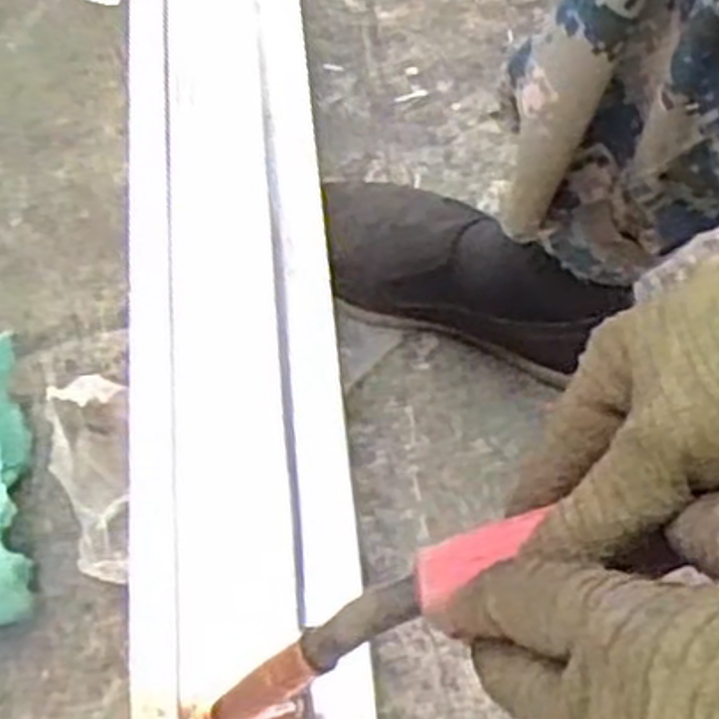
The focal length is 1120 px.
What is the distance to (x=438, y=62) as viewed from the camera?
0.859 m

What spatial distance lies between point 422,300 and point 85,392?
21.1 centimetres

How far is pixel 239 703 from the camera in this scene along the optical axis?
0.442 m

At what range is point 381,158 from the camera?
0.817 metres

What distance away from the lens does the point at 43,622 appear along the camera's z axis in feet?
2.221

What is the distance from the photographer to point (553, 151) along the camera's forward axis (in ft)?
1.737

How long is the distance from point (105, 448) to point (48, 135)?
0.832ft

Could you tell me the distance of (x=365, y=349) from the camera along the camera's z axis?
741mm

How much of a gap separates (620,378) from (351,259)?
38.7 cm

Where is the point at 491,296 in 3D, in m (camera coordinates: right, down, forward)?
(0.083, -0.040, 0.700)

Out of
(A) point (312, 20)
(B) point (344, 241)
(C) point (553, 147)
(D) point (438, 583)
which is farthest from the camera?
(A) point (312, 20)

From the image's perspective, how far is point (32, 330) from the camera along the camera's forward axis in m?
0.759

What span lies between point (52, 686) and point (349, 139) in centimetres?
41.1

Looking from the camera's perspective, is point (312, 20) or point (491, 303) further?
point (312, 20)

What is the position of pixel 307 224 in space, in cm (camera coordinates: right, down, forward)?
(-3.4, -9.1, 74.7)

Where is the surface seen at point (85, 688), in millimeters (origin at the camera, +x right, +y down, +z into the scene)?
(-149, 178, 660)

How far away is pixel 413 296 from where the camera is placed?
0.719m

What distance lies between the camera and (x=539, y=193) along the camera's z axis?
545 millimetres

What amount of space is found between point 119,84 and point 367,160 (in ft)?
0.644

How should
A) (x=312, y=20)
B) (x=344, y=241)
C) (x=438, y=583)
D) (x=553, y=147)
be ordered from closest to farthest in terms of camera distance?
(x=438, y=583) < (x=553, y=147) < (x=344, y=241) < (x=312, y=20)

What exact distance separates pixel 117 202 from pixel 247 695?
44.6 centimetres

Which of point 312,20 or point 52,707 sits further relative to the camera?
point 312,20
